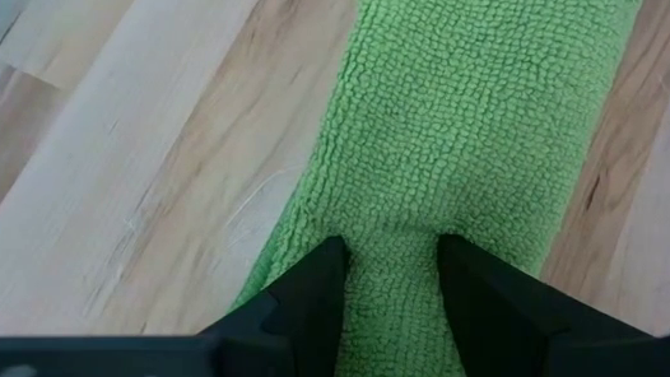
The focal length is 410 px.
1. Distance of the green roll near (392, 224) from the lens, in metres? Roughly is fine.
~0.10 m
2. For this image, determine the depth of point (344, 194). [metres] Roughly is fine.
~0.10 m
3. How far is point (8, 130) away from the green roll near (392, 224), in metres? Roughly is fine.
~0.12 m
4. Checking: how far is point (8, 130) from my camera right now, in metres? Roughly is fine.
~0.13 m
